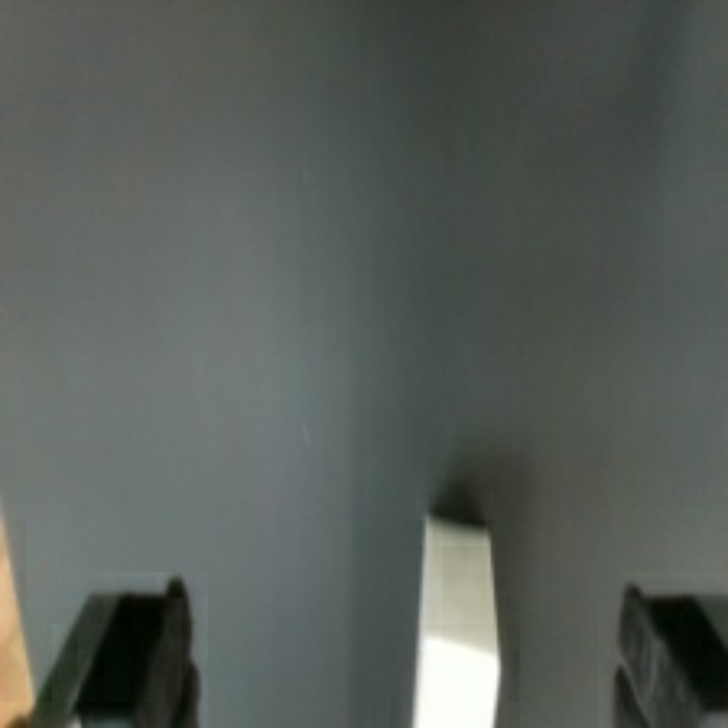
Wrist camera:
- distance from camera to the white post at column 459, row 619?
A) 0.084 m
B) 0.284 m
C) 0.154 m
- C)
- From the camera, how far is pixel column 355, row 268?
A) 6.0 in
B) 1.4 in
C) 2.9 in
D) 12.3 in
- A)
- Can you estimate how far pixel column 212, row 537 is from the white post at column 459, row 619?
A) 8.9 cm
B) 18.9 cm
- A)
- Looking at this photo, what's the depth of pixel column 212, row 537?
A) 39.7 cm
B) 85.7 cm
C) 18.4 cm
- C)
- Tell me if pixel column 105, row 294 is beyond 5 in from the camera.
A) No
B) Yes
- B)
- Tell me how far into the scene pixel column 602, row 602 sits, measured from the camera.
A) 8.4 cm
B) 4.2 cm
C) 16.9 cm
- C)
